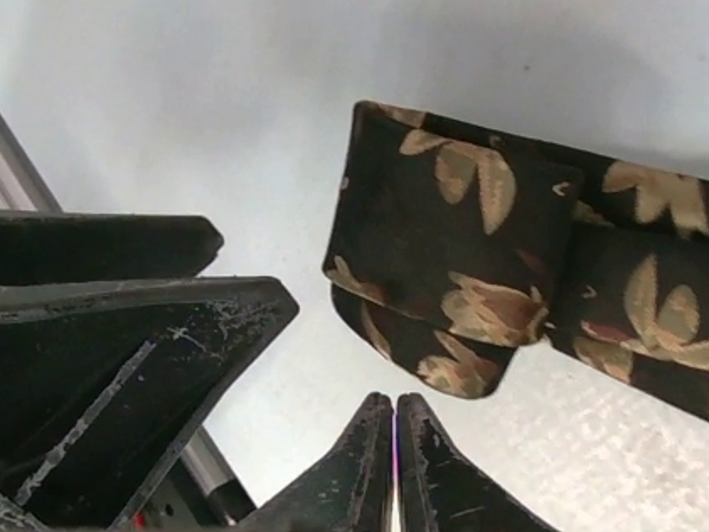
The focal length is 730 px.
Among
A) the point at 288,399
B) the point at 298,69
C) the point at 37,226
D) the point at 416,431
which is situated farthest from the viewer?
the point at 288,399

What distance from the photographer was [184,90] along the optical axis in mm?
310

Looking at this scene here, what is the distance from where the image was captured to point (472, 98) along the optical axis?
0.23 metres

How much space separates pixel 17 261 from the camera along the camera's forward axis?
0.21 m

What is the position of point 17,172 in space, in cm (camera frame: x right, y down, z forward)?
(-18.2, -5.0, 40.7)

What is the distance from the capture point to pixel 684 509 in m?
0.20

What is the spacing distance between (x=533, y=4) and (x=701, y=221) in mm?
79

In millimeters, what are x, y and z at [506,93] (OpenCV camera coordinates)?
(46, -51, 219)

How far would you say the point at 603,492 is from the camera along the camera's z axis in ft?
0.71

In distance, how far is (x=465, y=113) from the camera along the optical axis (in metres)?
0.23

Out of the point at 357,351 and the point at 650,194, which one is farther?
the point at 357,351

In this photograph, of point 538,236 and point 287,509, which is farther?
point 538,236

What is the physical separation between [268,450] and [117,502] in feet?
0.47

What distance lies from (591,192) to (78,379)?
141 mm

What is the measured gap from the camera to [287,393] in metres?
0.30

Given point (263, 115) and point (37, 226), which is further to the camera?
point (263, 115)

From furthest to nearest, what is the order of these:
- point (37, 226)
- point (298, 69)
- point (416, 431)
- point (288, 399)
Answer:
point (288, 399) → point (298, 69) → point (37, 226) → point (416, 431)

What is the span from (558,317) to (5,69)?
1.075ft

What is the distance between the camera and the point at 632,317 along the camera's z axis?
18.7 centimetres

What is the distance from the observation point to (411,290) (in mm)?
190

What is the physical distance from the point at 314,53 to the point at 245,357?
126 millimetres

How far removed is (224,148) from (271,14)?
2.22 inches

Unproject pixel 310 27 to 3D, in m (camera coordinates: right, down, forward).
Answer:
(-0.015, -0.083, 0.263)
